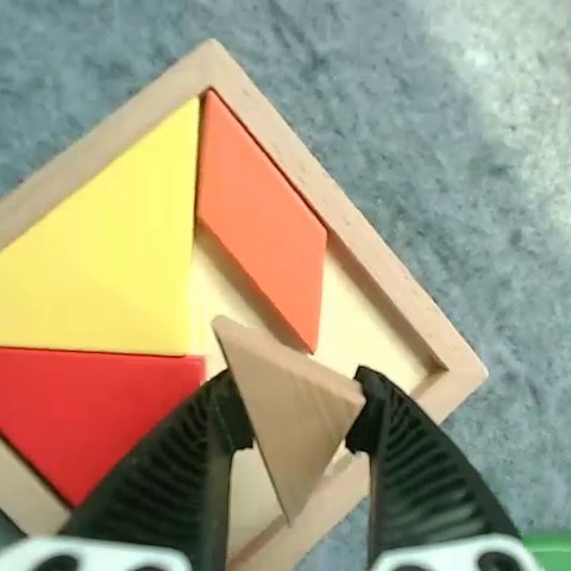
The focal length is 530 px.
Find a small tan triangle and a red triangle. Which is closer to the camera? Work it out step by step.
Small tan triangle: pixel (302, 405), depth ≈ 10.9 cm
Red triangle: pixel (71, 409), depth ≈ 13.7 cm
Compare the depths: 10.9 < 13.7
Closer: small tan triangle
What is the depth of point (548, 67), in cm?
17.3
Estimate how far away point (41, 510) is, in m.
0.138
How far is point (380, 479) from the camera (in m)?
0.090
